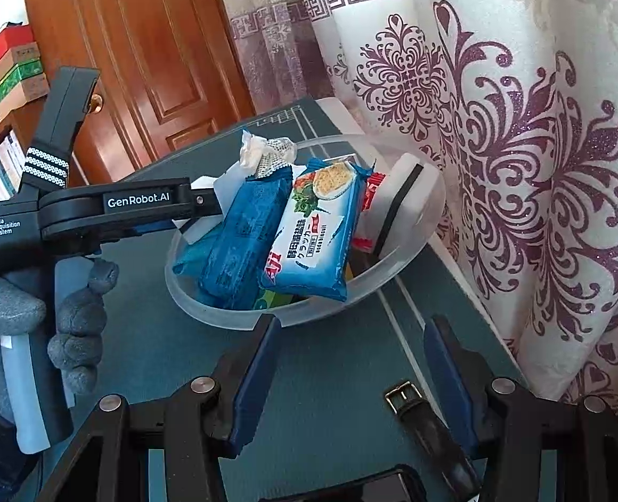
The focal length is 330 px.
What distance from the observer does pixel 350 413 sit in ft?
0.497

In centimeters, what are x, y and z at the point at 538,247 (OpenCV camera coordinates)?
(10.2, -0.1, 12.1)

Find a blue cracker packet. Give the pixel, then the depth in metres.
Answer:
[316,231], 0.170 metres

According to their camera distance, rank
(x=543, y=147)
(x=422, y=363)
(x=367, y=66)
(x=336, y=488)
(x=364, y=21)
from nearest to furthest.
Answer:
(x=543, y=147) → (x=336, y=488) → (x=422, y=363) → (x=364, y=21) → (x=367, y=66)

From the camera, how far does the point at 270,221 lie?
7.50 inches

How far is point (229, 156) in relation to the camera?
0.477 meters

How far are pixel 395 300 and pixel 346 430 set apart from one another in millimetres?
86

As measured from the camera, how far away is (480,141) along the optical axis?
0.108m

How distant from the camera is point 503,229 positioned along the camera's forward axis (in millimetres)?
123

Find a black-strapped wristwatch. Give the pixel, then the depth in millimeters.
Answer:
[436,439], 115 millimeters

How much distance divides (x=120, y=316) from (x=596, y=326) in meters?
0.345

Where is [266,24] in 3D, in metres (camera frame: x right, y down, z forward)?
(-0.096, -0.428, 0.515)

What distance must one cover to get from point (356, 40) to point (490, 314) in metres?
0.290

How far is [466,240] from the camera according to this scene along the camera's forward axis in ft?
0.542

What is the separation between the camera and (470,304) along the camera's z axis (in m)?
0.173

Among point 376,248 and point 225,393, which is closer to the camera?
point 225,393

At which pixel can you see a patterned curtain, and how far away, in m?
(563, 140), 0.071 m

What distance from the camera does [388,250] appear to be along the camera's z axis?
7.91 inches

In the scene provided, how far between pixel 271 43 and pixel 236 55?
19.29 inches

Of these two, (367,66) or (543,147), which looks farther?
(367,66)
